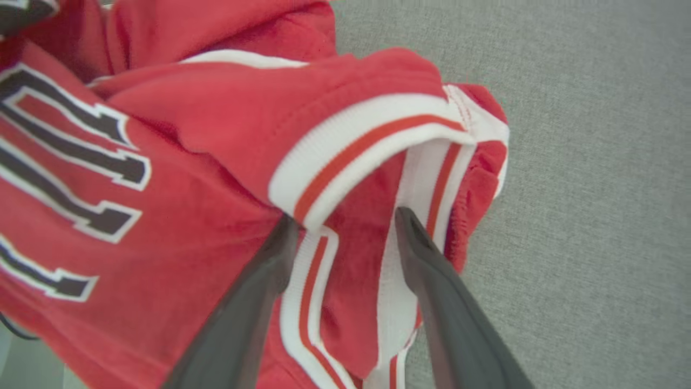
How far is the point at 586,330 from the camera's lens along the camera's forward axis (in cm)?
11.4

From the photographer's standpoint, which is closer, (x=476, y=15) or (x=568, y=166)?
(x=568, y=166)

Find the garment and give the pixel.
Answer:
(204, 108)

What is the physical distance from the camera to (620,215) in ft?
0.38

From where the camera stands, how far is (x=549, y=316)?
0.12 metres

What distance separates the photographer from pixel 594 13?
0.445 ft

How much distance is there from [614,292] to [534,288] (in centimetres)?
3.7

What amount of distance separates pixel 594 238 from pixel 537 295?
3.8 centimetres

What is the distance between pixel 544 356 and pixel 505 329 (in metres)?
0.02

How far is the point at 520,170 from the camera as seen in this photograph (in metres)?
0.13

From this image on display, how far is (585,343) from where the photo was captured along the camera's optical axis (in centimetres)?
11.3

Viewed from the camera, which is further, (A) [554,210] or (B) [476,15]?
(B) [476,15]

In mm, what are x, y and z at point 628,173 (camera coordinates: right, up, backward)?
(138, 6, -118)

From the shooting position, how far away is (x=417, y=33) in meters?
0.15

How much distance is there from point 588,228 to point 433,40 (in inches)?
4.86

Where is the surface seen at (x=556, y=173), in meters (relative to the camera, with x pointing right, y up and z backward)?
(0.105, 0.006, -0.124)

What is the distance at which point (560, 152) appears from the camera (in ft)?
0.41
